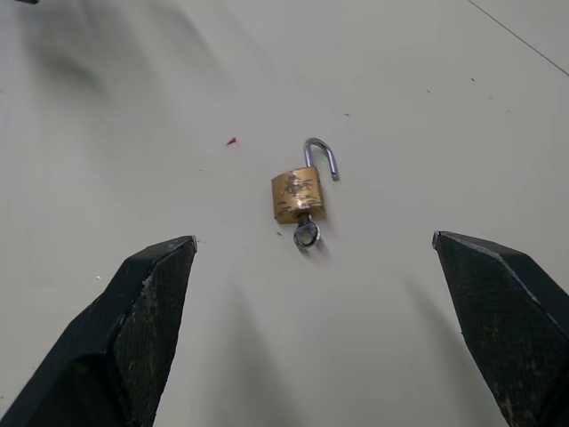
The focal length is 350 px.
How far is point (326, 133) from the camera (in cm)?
19.2
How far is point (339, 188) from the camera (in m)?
0.174
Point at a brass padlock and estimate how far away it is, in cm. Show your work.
Position in the image: (297, 189)
Edge pixels: (272, 180), (322, 197)
Apparent size = √((322 − 272)² + (197 − 180)²) = 53 px
Real size ≈ 2.6 cm
Depth = focal length × real size ÷ apparent size = 350 × 2.6 ÷ 53 = 17.2 cm
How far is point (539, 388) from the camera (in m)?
0.060
